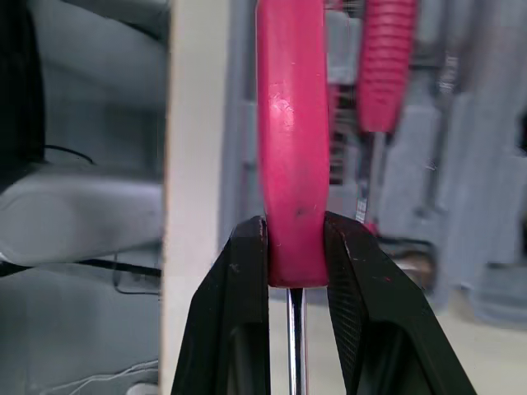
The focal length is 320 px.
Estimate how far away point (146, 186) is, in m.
0.346
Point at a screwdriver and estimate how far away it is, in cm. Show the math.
Location: (292, 148)
Endpoints: (263, 198), (327, 196)
Size in the image = sqrt((327 - 263)^2 + (198 - 196)^2) = 64 px
Real size ≈ 1.7 cm
Depth = focal length * real size / size in the image = 320 * 1.7 / 64 = 8.5 cm
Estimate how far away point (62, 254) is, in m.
0.290
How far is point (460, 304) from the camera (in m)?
0.174
